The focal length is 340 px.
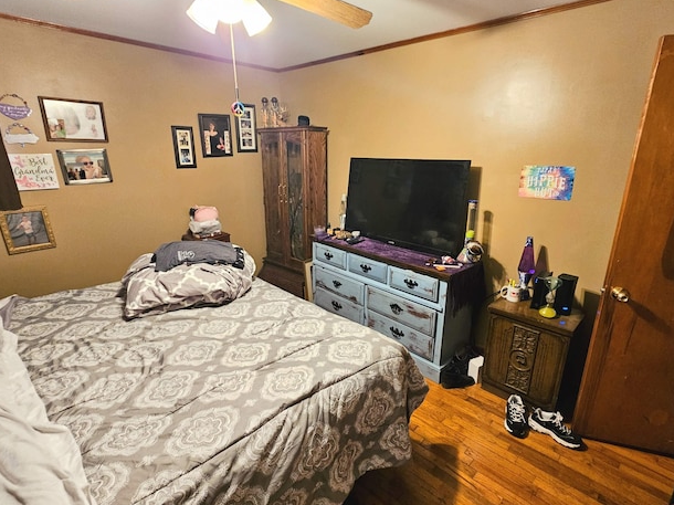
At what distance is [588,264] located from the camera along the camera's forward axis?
2.07 metres

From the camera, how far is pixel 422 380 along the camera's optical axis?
1621 millimetres

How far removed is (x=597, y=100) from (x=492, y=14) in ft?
2.65

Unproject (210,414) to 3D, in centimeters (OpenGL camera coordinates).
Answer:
(-41, -53, -111)

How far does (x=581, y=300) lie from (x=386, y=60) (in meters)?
2.27

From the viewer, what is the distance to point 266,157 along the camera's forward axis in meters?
3.56

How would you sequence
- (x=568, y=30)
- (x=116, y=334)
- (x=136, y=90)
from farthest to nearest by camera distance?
(x=136, y=90)
(x=568, y=30)
(x=116, y=334)

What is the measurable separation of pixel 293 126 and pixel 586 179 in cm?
250

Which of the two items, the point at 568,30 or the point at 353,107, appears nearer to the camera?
the point at 568,30

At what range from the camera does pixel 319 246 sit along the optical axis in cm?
303

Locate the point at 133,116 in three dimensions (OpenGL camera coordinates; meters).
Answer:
(-1.70, 1.13, -2.88)

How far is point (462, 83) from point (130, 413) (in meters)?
2.65

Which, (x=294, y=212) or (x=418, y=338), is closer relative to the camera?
(x=418, y=338)

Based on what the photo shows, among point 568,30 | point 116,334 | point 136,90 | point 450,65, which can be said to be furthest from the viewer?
point 136,90

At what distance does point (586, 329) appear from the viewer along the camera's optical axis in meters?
2.11

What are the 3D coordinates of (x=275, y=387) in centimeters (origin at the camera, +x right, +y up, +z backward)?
(-22, -49, -123)

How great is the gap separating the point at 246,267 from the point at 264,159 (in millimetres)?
1749

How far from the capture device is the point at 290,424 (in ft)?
3.64

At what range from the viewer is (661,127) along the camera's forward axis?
143cm

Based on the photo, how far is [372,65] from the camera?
9.40ft

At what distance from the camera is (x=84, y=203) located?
2777 mm

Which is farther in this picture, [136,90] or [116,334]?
[136,90]

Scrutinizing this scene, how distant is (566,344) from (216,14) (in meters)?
2.38
